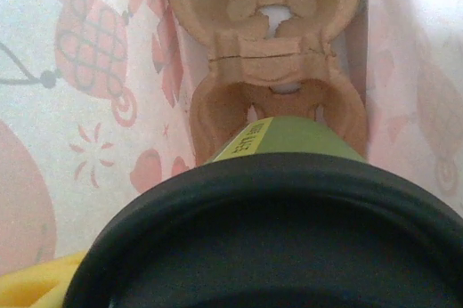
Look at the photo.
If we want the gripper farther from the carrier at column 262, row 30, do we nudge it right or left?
Right.
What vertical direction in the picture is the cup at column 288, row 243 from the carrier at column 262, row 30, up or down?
Down.
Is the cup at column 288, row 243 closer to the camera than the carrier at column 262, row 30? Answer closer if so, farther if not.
Closer.
